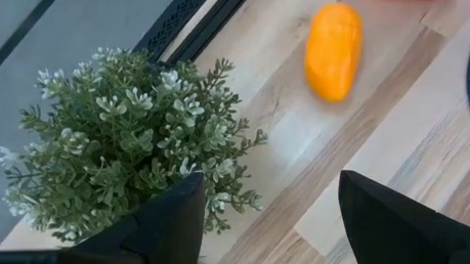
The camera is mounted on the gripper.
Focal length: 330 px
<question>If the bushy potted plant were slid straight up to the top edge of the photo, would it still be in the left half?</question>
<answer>Yes</answer>
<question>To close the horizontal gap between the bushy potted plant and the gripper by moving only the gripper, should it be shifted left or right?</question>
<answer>Left</answer>
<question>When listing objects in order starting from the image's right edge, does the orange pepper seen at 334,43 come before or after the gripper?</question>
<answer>Before</answer>
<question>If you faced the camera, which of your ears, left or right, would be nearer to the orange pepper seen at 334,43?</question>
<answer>Left</answer>
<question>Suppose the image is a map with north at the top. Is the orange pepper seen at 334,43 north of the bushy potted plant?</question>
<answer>Yes</answer>
